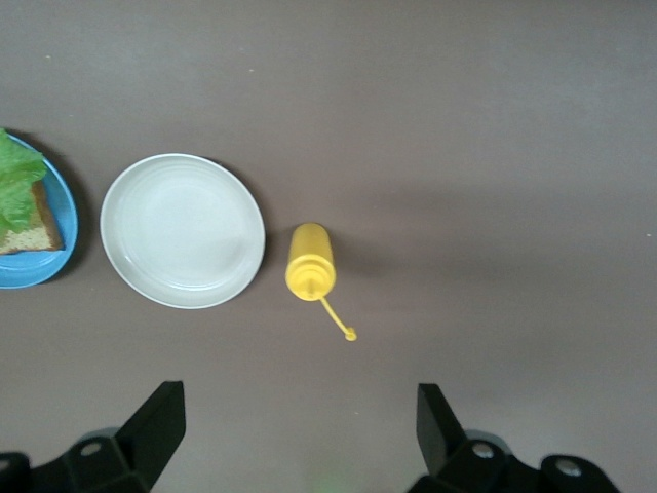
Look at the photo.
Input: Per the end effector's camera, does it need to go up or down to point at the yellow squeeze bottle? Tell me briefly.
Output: I'd say up.
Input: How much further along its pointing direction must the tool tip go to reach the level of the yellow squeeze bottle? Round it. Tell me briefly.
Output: About 22 centimeters.
